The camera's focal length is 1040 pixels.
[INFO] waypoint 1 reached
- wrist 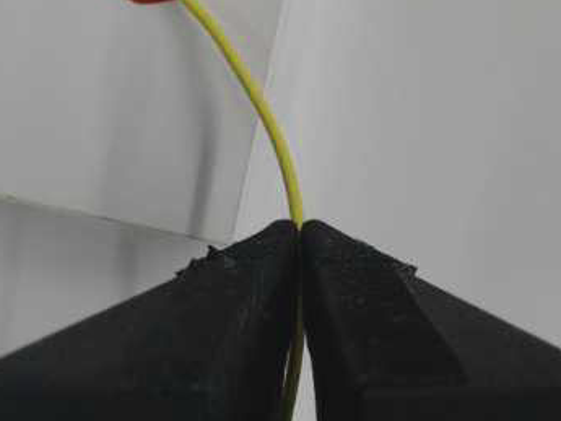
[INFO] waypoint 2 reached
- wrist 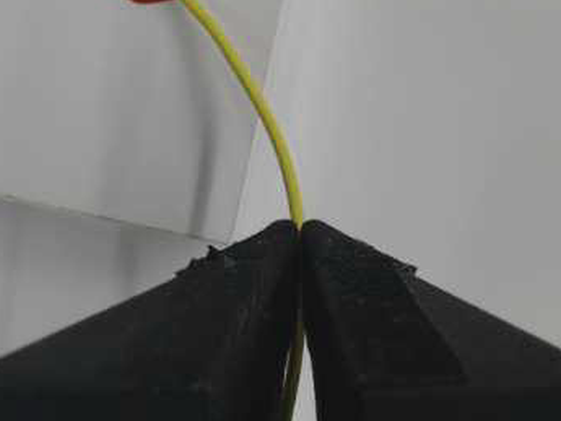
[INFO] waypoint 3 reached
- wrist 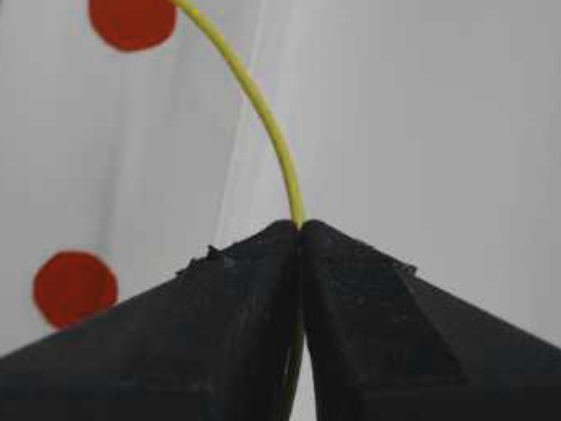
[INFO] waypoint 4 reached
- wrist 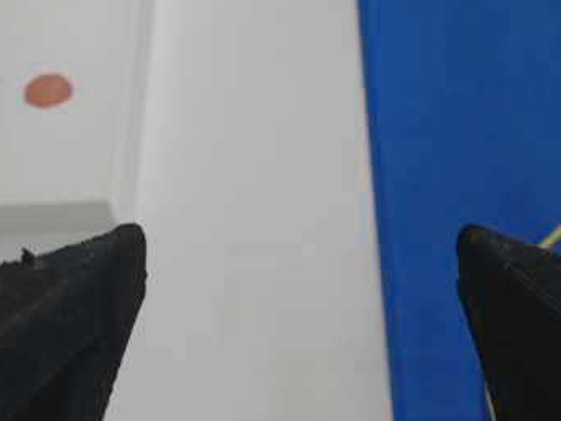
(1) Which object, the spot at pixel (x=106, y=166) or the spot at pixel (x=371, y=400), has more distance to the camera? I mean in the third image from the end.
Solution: the spot at pixel (x=106, y=166)
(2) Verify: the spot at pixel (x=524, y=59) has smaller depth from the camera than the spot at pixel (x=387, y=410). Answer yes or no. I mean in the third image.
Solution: no
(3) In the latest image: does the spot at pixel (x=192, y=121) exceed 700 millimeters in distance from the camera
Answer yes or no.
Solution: no
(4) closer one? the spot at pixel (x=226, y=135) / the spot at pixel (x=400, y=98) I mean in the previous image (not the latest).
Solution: the spot at pixel (x=226, y=135)
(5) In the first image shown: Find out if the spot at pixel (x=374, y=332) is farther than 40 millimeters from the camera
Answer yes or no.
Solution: yes
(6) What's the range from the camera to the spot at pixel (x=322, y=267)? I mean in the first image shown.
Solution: roughly 135 millimeters
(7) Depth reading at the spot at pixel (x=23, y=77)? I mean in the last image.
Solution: roughly 386 millimeters
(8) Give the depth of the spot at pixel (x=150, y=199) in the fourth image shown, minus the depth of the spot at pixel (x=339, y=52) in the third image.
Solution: 151 millimeters
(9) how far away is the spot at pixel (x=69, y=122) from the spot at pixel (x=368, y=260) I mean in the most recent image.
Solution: roughly 119 millimeters
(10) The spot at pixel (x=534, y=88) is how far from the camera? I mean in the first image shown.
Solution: roughly 220 millimeters
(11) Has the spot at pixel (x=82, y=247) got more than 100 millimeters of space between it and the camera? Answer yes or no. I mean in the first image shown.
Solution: yes
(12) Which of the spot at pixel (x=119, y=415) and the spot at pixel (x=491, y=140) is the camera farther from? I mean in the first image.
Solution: the spot at pixel (x=491, y=140)
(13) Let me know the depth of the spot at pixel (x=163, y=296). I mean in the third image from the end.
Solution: roughly 111 millimeters
